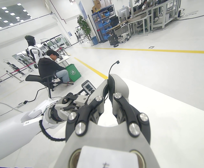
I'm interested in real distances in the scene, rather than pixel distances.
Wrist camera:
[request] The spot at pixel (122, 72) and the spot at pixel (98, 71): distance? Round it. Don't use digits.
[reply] eighty centimetres
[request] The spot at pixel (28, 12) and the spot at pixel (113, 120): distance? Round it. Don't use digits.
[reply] eight hundred three centimetres
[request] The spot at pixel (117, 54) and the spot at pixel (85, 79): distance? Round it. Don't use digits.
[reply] one hundred forty-eight centimetres
